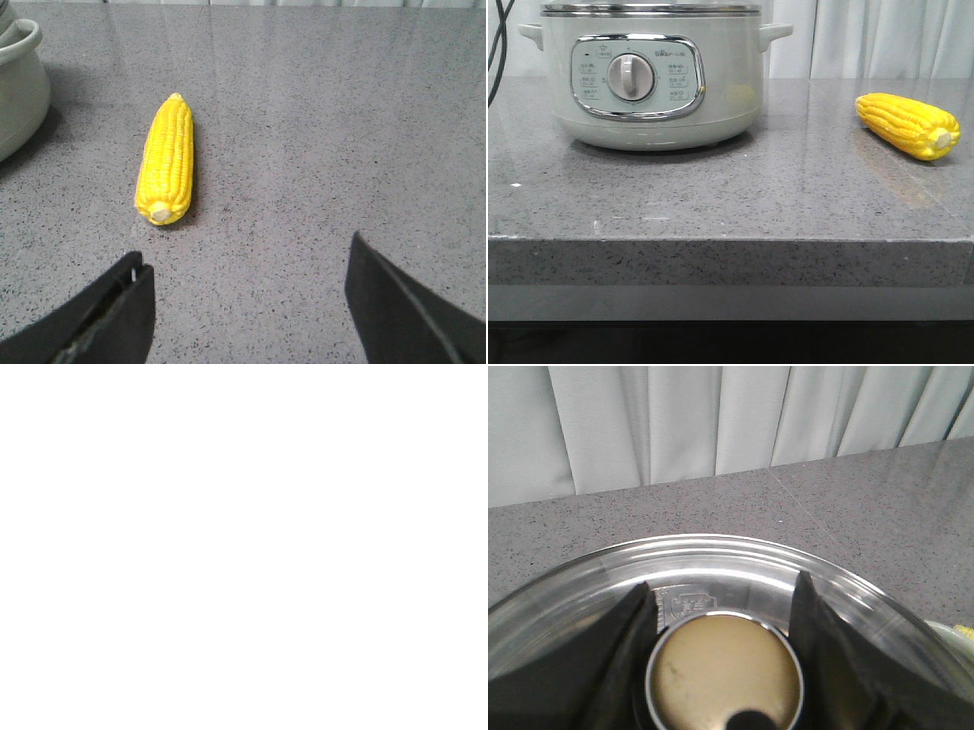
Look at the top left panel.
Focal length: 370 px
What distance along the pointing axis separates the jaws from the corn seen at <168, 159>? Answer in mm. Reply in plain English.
Looking down the gripper's axis, the fingertips are behind the corn seen at <168, 159> by 219 mm.
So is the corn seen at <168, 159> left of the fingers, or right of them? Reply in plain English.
With the gripper as reference, the corn seen at <168, 159> sits to the left.
